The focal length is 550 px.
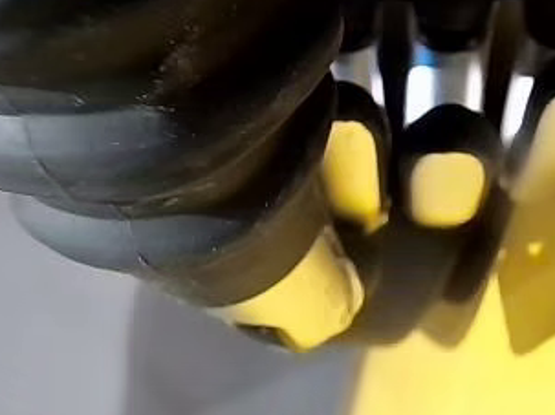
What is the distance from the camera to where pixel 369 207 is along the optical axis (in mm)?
96

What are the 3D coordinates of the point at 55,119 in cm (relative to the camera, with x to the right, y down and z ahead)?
(-2.2, -0.9, 6.3)

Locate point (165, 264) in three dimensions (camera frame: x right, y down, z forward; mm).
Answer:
(-14, 8, 75)

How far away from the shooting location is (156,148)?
0.212 ft

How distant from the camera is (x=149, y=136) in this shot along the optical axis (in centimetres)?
6.4

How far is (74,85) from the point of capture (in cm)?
5.9

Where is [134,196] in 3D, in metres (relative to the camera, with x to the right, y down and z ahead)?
(-0.016, -0.001, 0.069)

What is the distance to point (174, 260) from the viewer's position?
7.5 cm

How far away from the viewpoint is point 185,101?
63 millimetres

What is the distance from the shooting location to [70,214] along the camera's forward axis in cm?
7.3

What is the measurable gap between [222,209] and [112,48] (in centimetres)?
2.4

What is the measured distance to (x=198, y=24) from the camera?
0.059 metres

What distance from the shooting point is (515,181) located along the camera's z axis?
9.6 centimetres
